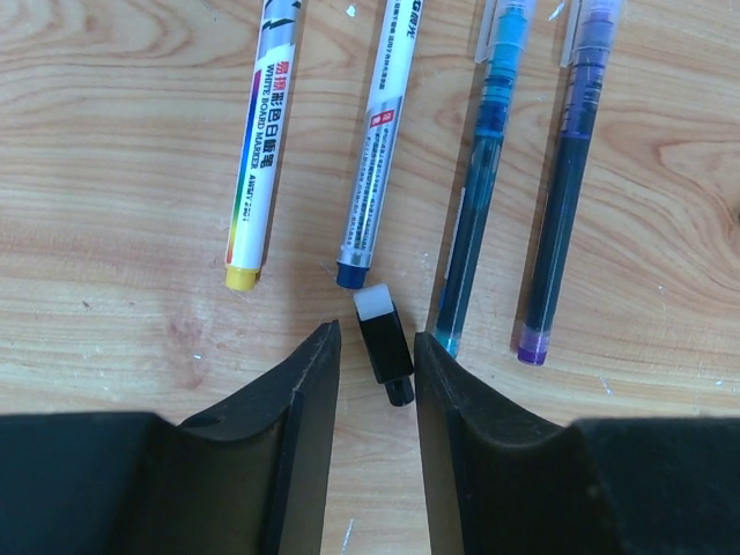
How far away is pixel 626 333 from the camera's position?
0.165 meters

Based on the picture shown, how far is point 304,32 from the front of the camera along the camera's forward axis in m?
0.134

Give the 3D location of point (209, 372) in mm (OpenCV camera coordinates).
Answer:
(-57, 31, 153)

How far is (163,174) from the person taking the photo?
138 millimetres

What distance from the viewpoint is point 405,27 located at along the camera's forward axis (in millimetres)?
128

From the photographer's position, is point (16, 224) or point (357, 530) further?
point (357, 530)

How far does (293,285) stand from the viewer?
0.490ft

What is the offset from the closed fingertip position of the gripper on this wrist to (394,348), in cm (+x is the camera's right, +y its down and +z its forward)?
(0.6, 0.3, -0.3)

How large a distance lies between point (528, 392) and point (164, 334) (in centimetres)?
13.0

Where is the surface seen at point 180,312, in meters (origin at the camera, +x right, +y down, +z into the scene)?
(-0.064, 0.010, 0.148)

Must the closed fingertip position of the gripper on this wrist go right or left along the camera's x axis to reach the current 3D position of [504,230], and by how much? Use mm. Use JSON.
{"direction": "right", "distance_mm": 44}

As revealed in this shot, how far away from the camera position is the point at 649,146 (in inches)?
5.98

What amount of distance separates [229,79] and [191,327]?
0.079m

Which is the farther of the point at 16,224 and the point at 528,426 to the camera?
the point at 16,224

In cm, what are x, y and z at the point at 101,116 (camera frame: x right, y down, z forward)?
(-8.2, -4.9, 13.3)

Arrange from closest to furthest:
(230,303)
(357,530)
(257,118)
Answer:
1. (257,118)
2. (230,303)
3. (357,530)

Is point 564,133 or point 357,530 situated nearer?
point 564,133

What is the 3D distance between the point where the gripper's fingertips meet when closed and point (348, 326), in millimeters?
11

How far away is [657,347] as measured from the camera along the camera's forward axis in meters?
0.168

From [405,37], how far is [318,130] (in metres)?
0.037

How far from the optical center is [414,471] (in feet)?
0.552

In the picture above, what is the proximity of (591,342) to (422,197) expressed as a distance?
0.271 ft

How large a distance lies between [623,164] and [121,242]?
0.548ft

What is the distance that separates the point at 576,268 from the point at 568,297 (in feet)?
0.035

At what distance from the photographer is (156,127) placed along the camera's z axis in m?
0.136

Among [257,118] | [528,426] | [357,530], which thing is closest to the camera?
[528,426]

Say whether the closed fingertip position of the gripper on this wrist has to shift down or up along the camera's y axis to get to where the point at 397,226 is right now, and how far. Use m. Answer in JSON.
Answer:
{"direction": "up", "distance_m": 0.037}
